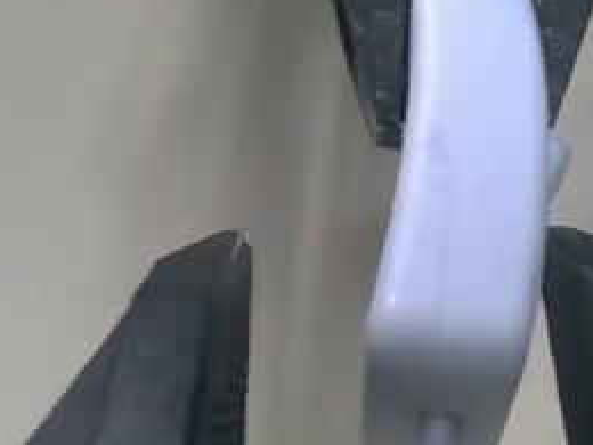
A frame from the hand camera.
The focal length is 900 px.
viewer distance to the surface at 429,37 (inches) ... 3
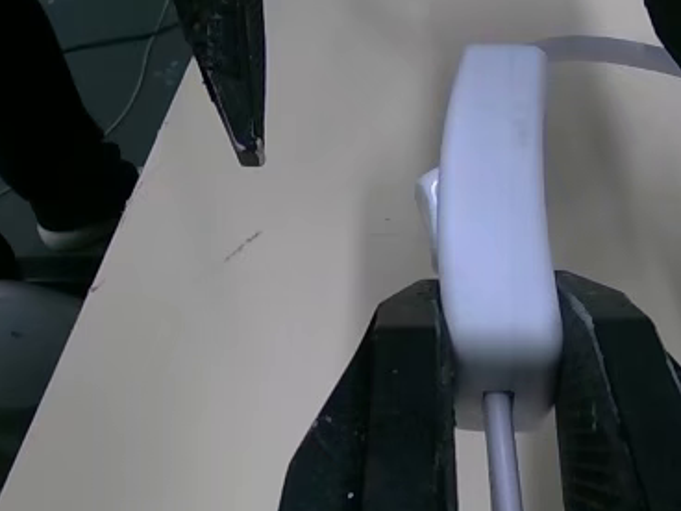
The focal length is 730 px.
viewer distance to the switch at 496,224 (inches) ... 3
